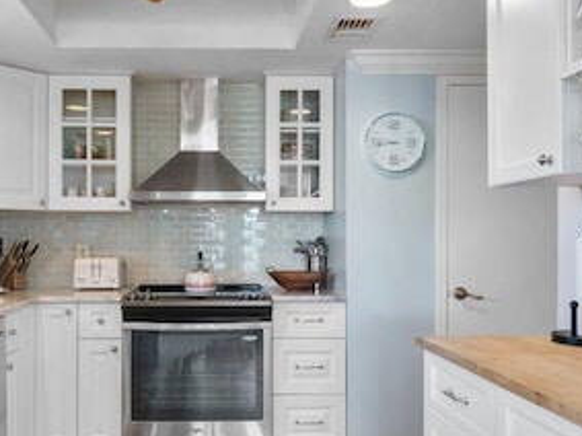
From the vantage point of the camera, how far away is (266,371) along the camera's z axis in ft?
10.7

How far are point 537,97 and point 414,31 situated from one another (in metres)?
1.26

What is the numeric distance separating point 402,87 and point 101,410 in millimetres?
2336

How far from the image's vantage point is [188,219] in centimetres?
394

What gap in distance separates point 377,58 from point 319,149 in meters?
0.61

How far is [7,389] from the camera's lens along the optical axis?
2.76 m

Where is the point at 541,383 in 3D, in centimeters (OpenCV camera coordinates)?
(53, 35, 135)

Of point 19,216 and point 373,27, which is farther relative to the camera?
point 19,216

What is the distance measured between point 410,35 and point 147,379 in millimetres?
2159

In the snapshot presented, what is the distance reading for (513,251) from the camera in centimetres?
343

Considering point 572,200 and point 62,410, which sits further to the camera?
point 62,410

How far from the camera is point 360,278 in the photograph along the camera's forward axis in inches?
132

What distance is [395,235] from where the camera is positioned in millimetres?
3381

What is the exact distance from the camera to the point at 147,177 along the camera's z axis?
393 cm

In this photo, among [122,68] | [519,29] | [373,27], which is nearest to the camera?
[519,29]

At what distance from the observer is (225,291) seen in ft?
12.1

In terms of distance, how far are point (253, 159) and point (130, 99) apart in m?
0.84

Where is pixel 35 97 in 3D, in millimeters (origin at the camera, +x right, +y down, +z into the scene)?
(-1470, -685, 3552)

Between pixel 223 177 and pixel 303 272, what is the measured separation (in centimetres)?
73

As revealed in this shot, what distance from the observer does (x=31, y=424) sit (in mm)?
3075

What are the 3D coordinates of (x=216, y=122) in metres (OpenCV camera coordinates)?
(-0.47, -0.58, 3.89)

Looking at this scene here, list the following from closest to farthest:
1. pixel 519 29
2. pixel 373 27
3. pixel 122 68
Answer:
pixel 519 29
pixel 373 27
pixel 122 68

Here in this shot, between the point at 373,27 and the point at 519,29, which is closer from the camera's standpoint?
the point at 519,29
